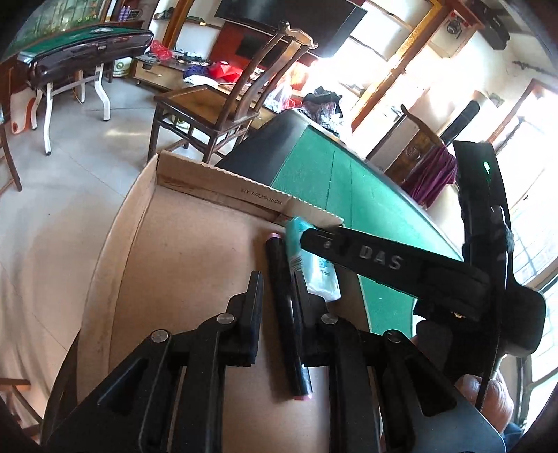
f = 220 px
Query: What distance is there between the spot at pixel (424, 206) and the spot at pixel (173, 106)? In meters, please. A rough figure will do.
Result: 1.49 m.
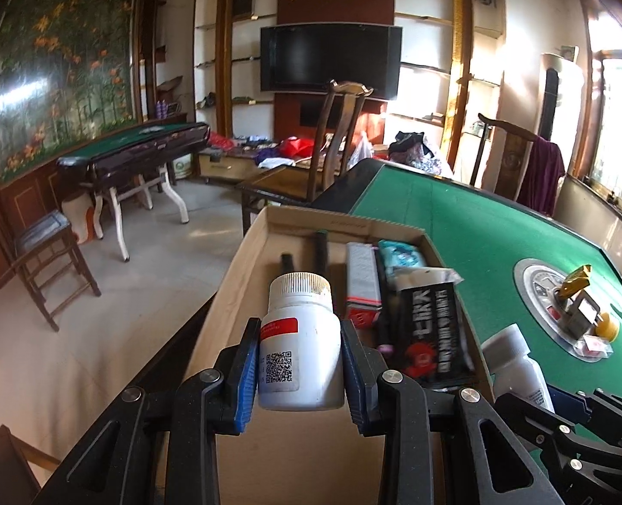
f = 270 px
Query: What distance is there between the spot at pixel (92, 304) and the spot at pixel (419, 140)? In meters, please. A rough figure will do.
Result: 2.36 m.
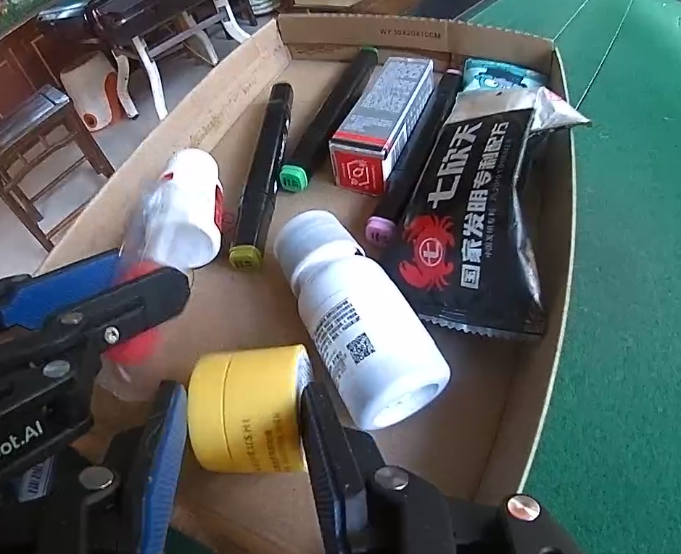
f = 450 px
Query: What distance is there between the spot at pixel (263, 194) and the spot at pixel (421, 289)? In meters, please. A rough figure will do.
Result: 0.09 m.
